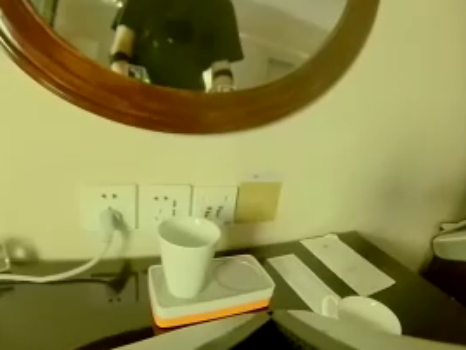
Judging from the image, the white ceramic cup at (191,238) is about 116 mm long.
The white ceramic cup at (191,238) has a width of 64 mm.
